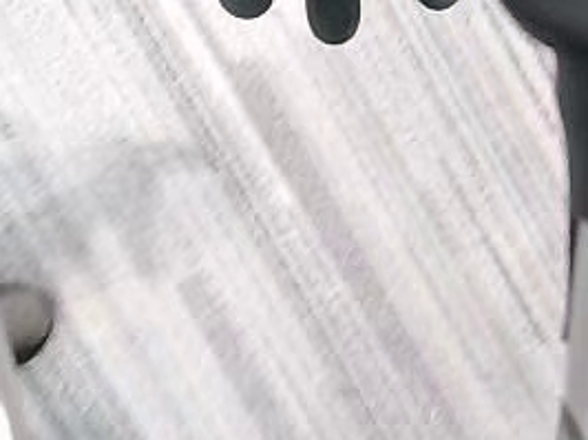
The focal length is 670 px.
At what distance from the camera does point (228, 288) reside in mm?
586

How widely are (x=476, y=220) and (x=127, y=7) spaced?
0.38m

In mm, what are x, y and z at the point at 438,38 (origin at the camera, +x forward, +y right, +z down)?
(646, 147, -185)

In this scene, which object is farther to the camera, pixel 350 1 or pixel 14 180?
pixel 14 180

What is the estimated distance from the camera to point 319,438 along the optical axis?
1.988 feet

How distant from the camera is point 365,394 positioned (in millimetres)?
618

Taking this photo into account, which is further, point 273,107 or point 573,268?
point 273,107

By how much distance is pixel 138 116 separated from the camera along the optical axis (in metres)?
0.56

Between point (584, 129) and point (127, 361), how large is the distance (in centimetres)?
54.0

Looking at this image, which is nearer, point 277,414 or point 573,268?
point 573,268

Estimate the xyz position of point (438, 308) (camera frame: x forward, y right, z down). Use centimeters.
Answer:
(63.9, 13.9, 8.2)

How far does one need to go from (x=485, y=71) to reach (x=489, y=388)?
1.029 feet

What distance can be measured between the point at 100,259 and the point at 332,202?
0.20m

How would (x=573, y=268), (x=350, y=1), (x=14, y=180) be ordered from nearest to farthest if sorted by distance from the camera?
(x=573, y=268), (x=350, y=1), (x=14, y=180)

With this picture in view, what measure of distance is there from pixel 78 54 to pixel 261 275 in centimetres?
24.0

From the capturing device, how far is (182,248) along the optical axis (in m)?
0.57

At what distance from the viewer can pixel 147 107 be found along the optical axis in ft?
1.86

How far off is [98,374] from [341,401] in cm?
20.5

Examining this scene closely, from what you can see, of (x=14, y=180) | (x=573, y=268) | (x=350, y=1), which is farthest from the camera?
(x=14, y=180)

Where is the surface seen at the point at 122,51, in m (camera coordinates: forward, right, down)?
(0.559, -0.143, -0.143)

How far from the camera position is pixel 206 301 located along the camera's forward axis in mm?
580

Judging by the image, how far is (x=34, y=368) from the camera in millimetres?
542

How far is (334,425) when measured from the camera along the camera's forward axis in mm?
610
